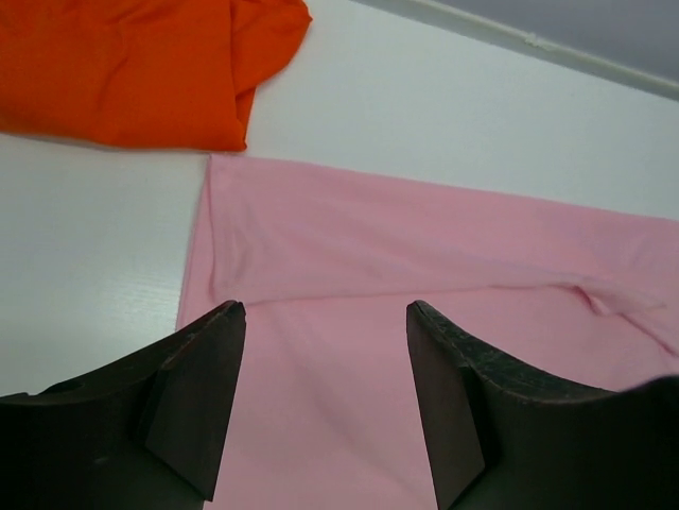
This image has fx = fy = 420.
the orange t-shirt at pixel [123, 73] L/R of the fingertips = left
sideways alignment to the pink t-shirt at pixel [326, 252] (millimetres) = left: 9
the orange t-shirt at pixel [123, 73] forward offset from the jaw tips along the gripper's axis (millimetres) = 260
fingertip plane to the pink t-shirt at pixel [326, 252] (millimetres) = 168
